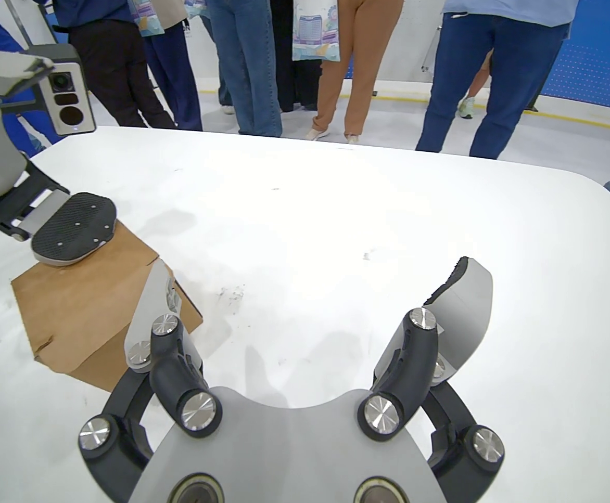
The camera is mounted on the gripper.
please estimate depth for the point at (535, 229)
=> ~10 inches.
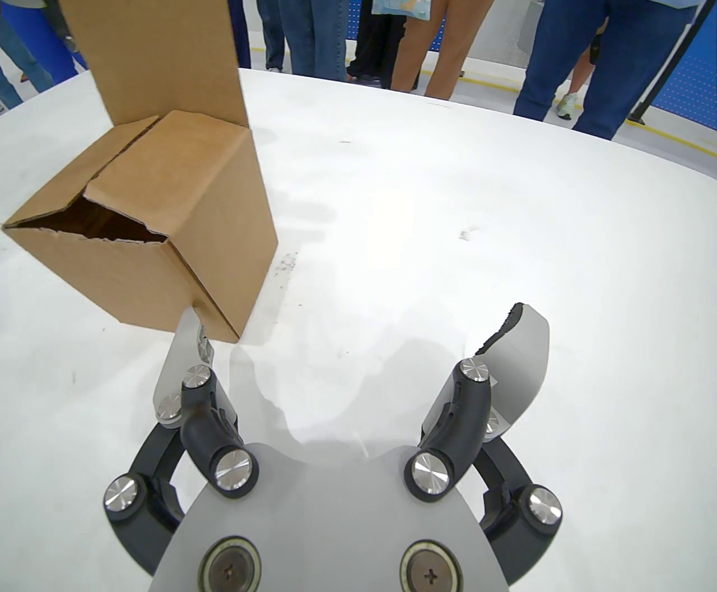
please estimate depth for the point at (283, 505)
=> ~2 inches.
